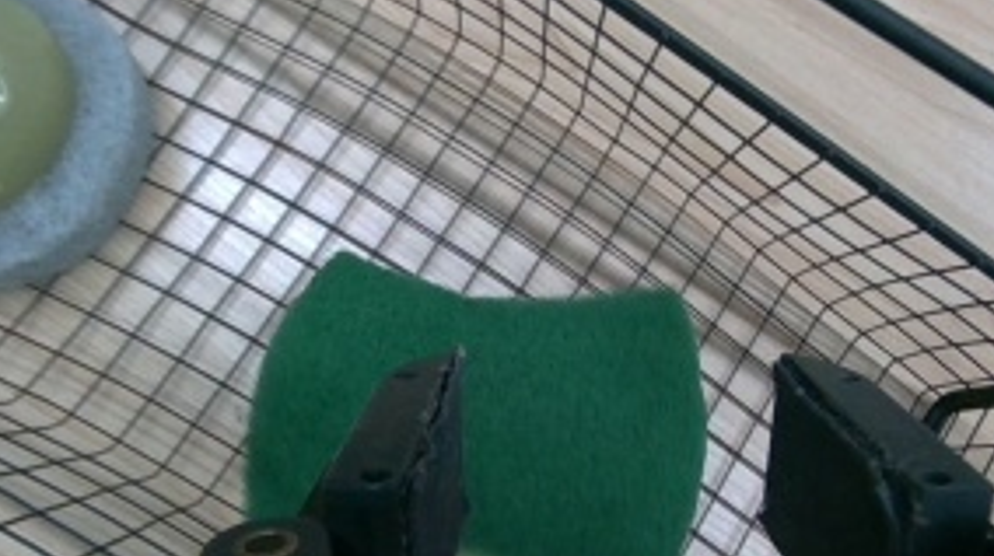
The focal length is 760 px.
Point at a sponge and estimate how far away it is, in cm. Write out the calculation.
Position in the image: (586, 421)
Edge pixels: (266, 351), (702, 468)
Apparent span = √((702 - 266)² + (468 - 351)²) = 451 px
Real span ≈ 10.7 cm
Depth = focal length · real span / apparent span = 760 · 10.7 / 451 = 18.0 cm
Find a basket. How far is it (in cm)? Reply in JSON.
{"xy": [435, 110], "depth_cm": 21.7}
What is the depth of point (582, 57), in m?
0.224
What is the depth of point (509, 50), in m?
0.222
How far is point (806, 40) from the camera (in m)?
0.236
